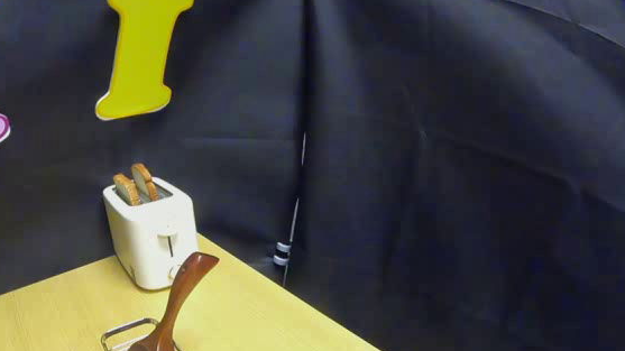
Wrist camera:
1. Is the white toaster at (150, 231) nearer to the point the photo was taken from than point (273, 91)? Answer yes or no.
Yes.
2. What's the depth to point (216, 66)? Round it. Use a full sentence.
The camera depth at point (216, 66) is 0.69 m.
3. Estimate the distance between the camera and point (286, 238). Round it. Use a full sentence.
Point (286, 238) is at a depth of 0.91 m.
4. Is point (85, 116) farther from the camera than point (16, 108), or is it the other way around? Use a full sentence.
Comparing point (85, 116) with point (16, 108), the object at greater depth is point (85, 116).
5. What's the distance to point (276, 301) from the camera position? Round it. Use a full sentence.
The camera is separated from point (276, 301) by 0.56 m.
